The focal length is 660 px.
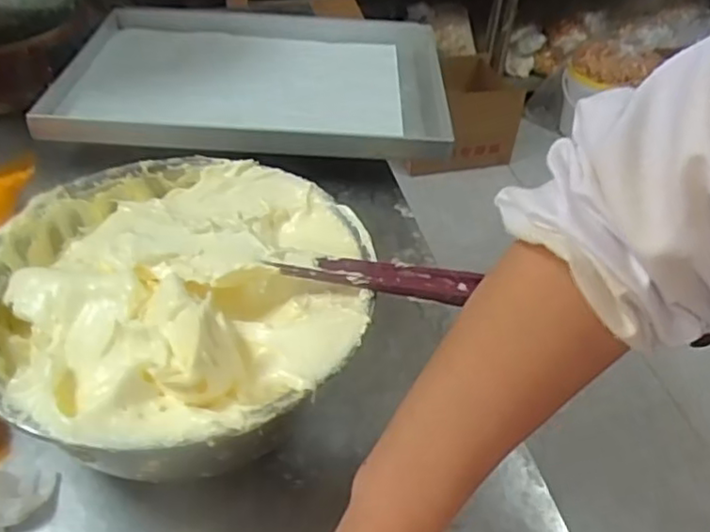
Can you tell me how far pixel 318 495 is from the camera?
44.7 centimetres

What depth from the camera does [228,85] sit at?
77.3 cm

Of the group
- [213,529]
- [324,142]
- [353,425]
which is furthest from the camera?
[324,142]

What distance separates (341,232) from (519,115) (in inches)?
63.66

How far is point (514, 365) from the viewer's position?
0.32 metres

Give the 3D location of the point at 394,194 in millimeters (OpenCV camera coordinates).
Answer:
(41, -75, 687)

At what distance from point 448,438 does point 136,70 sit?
1.997ft

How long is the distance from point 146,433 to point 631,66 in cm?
181.4

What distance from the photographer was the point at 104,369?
37.7cm

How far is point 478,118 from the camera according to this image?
1890mm

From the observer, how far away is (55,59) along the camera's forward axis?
740mm

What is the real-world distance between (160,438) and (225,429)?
3.4 centimetres

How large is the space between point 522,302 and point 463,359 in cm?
4.1

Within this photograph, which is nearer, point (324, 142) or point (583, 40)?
point (324, 142)

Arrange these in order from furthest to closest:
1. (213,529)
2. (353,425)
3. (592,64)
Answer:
(592,64) → (353,425) → (213,529)

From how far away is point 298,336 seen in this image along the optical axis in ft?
1.32

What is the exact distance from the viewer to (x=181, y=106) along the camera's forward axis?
2.404 ft

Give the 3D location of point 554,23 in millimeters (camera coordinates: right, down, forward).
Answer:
(611, -744, 2013)

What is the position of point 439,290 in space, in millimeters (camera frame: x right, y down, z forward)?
(55, 16, 429)

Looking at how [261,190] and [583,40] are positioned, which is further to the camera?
[583,40]

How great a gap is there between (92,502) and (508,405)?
280 mm

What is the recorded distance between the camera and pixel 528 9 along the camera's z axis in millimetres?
1973

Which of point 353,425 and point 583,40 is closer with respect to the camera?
point 353,425
